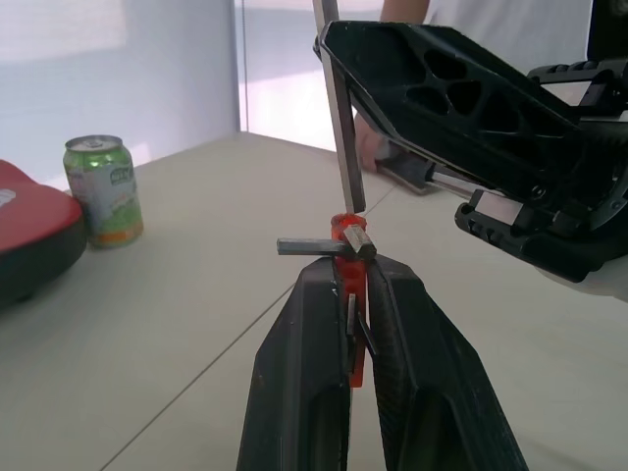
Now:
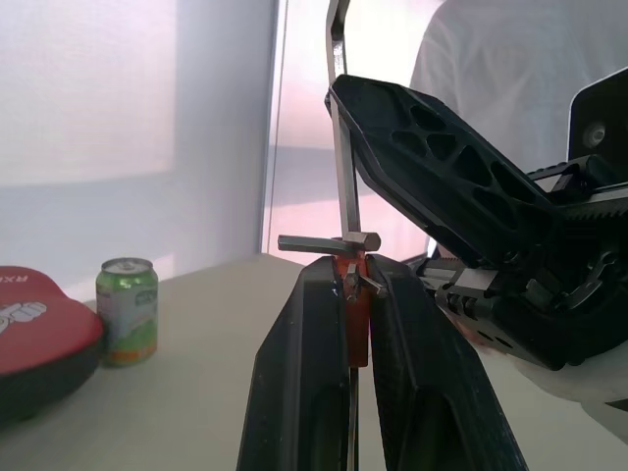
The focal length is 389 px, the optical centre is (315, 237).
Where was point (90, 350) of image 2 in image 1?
[72, 231]
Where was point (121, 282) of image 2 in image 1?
[91, 161]
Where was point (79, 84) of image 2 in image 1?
out of view
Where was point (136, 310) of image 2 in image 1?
[114, 189]
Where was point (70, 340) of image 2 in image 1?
[48, 223]
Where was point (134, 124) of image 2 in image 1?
out of view
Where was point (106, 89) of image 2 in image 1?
out of view
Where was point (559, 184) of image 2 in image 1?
on the gripper
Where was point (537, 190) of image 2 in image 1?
on the gripper
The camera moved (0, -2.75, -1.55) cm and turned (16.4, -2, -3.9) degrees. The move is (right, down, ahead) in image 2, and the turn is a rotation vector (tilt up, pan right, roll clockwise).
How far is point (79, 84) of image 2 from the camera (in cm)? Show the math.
Same point in image 1: out of view, so can't triangulate
Depth by eye ~ 66.4 cm
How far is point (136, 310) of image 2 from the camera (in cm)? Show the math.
Same point in image 1: (114, 189)
Lens distortion: small
With the camera's turn undone = (114, 189) rotated by (-16.4, 2, 3.9) degrees = (131, 288)
Disparity in y = 288 - 310 = -22 px
Pixels from centre = 288 - 237 = 51 px
Depth = (focal length * move down - pixels from centre * move ahead) / disparity = (389 * (-2.75) - 51 * (-1.55)) / (-22) = (-1069.75 - (-79.05)) / (-22) = -990.7 / (-22) = 45.0 cm
